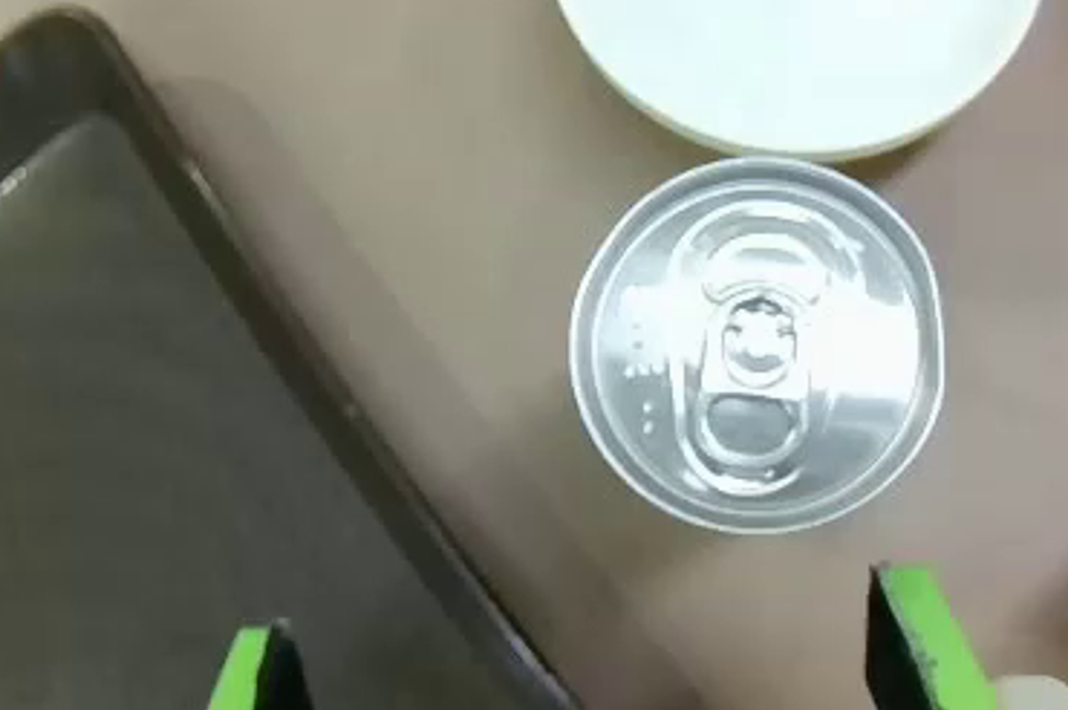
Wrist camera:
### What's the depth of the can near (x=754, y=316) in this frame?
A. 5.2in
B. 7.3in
A

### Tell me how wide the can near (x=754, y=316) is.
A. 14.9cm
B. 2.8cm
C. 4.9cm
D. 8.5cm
C

